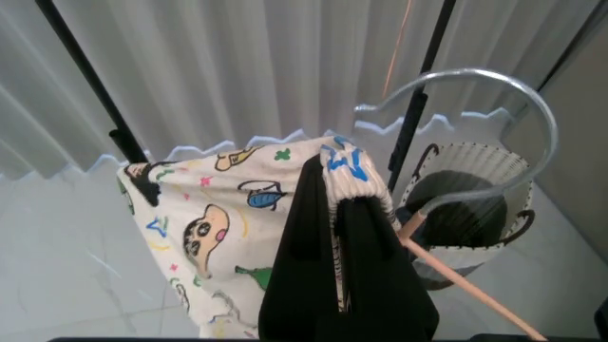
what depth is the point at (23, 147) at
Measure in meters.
Approx. 1.38 metres

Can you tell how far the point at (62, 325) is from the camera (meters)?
Approx. 1.11 metres

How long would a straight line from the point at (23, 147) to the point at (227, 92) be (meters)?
Approx. 0.97 metres

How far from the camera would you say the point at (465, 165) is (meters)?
Approx. 1.10 metres

